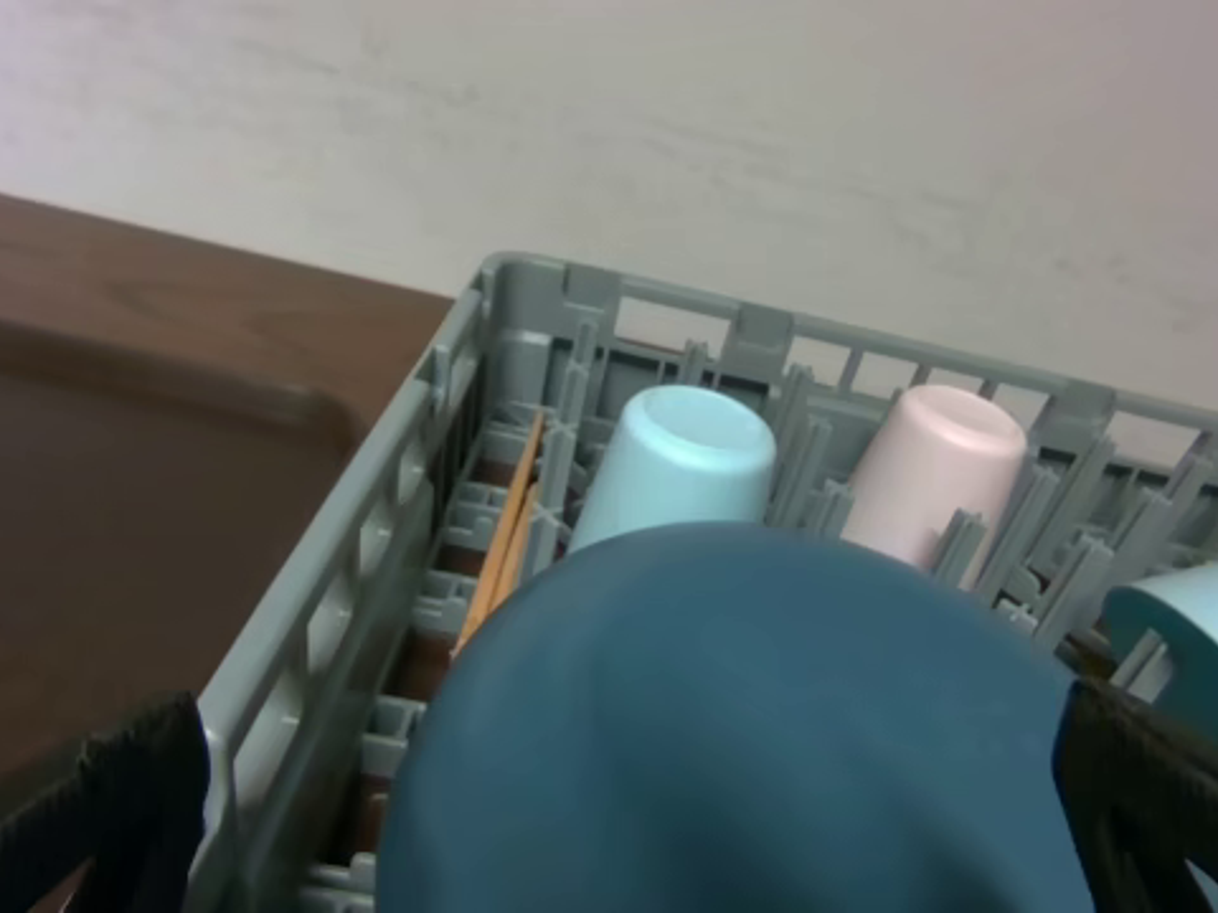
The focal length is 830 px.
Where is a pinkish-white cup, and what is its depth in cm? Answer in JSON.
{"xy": [940, 465], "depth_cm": 33.9}
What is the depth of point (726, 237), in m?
0.582
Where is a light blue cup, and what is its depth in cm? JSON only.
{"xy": [686, 467], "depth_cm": 27.3}
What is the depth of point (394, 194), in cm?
58.4
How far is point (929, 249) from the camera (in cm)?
57.7
